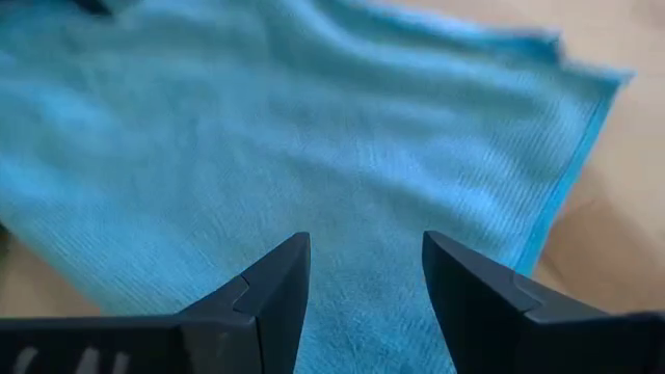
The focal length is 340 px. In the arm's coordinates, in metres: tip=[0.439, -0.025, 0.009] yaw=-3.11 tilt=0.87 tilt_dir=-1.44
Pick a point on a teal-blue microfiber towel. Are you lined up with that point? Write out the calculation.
Teal-blue microfiber towel: at (222, 124)
Spot straight below the gripper: (372, 262)
Error right in the picture ≈ -0.068 m
Error up in the picture ≈ 0.068 m
Picture right, in the arm's axes = (cos(yaw), sin(yaw)) = (cos(-3.11), sin(-3.11)) = (-1.000, -0.032)
Picture up, in the arm's axes = (-sin(yaw), cos(yaw)) = (0.032, -1.000)
Move = error right * picture right + error up * picture up = -0.068 * (-1.000, -0.032) + 0.068 * (0.032, -1.000) = (0.070, -0.066) m
New position = tip + move = (0.439, -0.025) + (0.070, -0.066) = (0.509, -0.091) m
Length of the move = sqrt(0.070^2 + (-0.066)^2) = 0.096 m
Lined up (within 0.02 m)? 0.096 >= 0.02, so no
